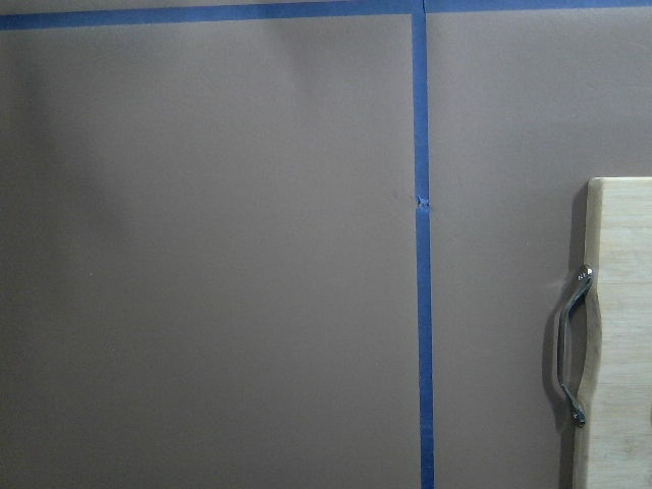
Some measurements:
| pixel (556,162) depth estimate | 0.334 meters |
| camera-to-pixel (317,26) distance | 0.322 meters |
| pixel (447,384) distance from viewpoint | 0.350 meters |
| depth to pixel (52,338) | 0.341 meters |
